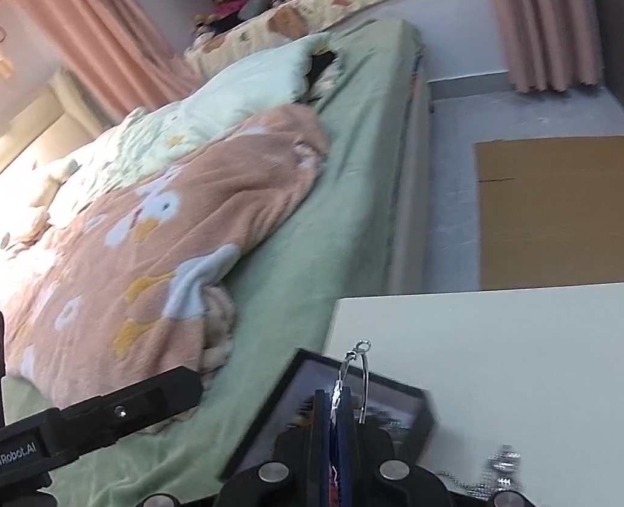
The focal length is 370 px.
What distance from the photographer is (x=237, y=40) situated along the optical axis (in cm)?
163.2

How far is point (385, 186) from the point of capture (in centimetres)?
60.7

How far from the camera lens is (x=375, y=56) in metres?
0.955

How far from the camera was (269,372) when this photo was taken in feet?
1.157

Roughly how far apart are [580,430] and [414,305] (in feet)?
0.605

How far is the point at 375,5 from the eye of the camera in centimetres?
134.6

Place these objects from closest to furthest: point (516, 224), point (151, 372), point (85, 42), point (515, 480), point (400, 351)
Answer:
point (515, 480)
point (400, 351)
point (151, 372)
point (516, 224)
point (85, 42)

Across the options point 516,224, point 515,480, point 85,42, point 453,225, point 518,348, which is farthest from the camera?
point 85,42

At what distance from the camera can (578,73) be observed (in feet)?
3.776

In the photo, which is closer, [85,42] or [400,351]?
[400,351]

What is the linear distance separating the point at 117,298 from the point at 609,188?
1.218 m

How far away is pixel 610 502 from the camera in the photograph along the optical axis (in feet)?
0.461

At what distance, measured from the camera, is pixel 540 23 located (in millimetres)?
1047

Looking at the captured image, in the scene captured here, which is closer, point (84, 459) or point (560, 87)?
point (84, 459)

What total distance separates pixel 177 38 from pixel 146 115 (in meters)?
0.953

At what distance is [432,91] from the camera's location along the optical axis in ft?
5.147

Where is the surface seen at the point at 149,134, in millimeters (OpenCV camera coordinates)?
(-516, -392, 1071)

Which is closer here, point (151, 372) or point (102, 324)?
point (151, 372)

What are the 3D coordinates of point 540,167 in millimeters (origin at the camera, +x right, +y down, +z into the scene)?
(721, -299, 1015)

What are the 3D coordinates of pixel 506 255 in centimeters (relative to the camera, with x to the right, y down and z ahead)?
(49.3, -0.8, 85.8)

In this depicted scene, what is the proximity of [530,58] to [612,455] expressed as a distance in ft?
5.023

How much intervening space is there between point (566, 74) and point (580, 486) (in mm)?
1606

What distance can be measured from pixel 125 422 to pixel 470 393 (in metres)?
0.235
